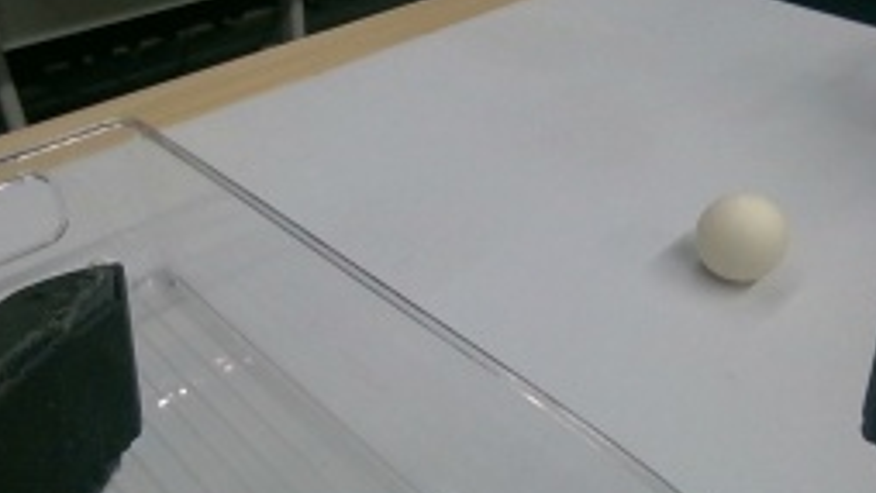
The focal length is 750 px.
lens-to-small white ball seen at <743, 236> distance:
32.6 cm
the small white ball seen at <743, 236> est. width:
3.9 cm
